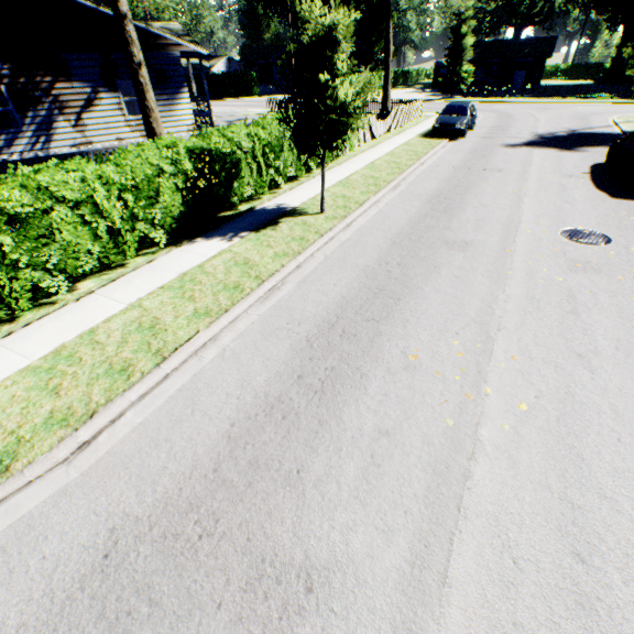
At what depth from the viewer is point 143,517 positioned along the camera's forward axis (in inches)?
149

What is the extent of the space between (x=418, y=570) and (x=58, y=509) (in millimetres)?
3788

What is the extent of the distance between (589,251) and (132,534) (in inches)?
400

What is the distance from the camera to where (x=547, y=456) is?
13.3 feet

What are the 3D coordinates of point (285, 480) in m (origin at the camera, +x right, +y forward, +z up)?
(-0.35, 4.02, -1.84)

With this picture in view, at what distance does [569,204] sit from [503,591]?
11.5m

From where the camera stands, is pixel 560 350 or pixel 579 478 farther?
pixel 560 350

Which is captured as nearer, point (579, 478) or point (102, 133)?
point (579, 478)

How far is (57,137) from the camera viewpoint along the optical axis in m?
15.5

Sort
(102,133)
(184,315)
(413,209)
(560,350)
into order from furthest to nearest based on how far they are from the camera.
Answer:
(102,133)
(413,209)
(184,315)
(560,350)

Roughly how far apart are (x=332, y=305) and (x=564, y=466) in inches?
169

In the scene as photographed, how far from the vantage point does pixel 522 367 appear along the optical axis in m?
5.21

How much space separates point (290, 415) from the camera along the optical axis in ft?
15.6

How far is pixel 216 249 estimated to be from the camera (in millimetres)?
8971

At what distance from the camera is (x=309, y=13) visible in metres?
8.62

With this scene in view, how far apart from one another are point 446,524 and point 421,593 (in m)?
0.68

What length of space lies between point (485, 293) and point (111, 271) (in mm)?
8362

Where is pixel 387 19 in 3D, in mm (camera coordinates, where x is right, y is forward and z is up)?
(4933, 23927, 20555)

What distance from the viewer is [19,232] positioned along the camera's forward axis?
649 cm

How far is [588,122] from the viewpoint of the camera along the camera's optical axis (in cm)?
2314

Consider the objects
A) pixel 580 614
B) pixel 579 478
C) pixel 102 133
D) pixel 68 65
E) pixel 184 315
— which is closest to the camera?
pixel 580 614

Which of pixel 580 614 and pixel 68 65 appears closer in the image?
pixel 580 614

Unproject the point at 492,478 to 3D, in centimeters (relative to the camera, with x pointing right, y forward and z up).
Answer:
(196, 388, -179)
